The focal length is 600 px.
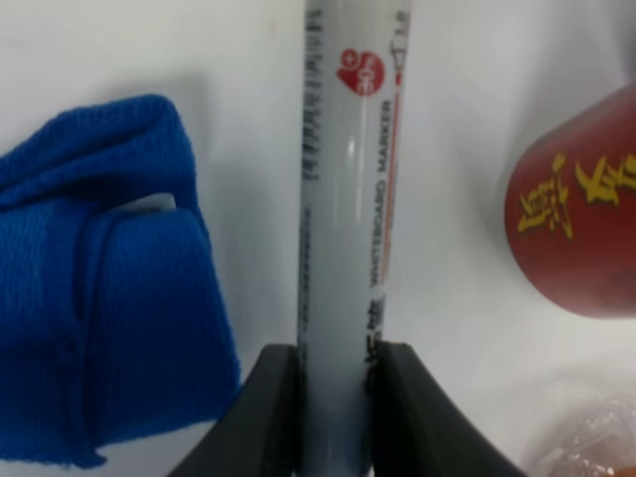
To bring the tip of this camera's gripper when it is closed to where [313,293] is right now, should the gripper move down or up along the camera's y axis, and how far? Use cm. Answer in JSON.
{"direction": "up", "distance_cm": 2.2}

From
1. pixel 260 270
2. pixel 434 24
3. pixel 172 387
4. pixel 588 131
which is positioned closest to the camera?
pixel 172 387

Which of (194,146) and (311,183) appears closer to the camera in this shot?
(311,183)

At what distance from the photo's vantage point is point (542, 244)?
0.574ft

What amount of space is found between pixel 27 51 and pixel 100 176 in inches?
2.57

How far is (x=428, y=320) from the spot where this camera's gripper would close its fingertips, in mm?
73

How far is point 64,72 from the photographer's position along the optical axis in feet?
0.567

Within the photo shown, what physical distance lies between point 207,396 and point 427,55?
0.435 ft

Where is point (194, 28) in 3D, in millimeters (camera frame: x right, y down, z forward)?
(-37, -65, 183)

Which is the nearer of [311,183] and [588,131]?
[311,183]

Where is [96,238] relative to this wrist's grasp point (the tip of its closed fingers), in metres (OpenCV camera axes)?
(-0.049, -0.032, 0.001)

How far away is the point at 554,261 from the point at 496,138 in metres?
0.049

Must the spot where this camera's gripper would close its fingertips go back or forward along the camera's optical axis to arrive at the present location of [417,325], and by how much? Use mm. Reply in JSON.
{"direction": "forward", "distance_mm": 65}

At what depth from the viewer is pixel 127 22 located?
179 mm

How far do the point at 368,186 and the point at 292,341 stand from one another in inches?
3.61

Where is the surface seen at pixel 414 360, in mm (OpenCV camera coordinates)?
(18, 22, 111)

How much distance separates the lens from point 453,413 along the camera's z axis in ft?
0.298

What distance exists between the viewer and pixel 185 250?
0.126m

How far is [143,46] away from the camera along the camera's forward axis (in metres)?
0.179

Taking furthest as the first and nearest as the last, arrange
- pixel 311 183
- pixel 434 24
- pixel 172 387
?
1. pixel 434 24
2. pixel 172 387
3. pixel 311 183

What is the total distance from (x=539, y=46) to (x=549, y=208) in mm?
70

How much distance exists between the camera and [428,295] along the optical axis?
187mm

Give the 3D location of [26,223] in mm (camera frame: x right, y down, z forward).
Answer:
(-56, -4, 117)

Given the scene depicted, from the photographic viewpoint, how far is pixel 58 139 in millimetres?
136

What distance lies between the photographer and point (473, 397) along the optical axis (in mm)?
186

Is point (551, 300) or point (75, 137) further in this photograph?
point (551, 300)

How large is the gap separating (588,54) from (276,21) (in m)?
0.110
